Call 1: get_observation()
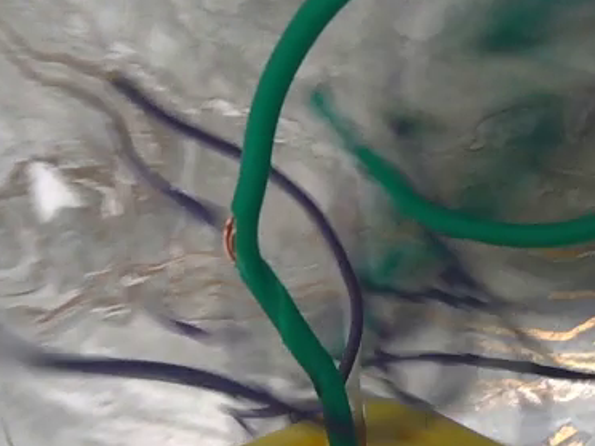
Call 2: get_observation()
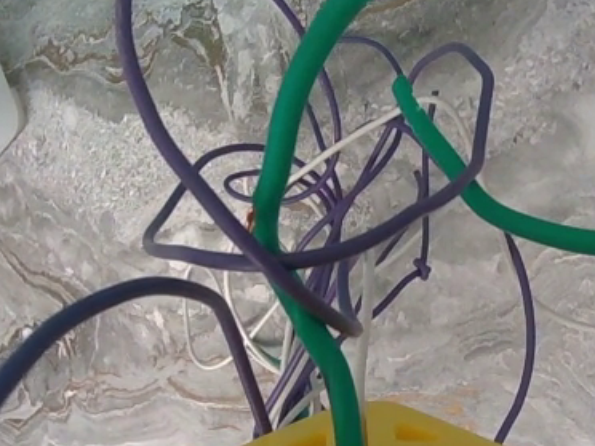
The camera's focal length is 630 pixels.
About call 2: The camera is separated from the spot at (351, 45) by 20.8 centimetres.
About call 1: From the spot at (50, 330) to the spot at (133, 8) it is 12.0 centimetres.
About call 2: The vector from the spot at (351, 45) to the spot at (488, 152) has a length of 6.0 centimetres.
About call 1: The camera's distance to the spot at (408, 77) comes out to 11.1 centimetres.
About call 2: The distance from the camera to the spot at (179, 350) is 27.6 centimetres.
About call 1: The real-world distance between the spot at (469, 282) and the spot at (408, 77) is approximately 4.0 centimetres.
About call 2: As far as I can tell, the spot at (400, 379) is 21.2 centimetres from the camera.
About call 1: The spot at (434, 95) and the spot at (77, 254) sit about 12.6 centimetres from each other.
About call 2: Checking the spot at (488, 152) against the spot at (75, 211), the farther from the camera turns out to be the spot at (75, 211).
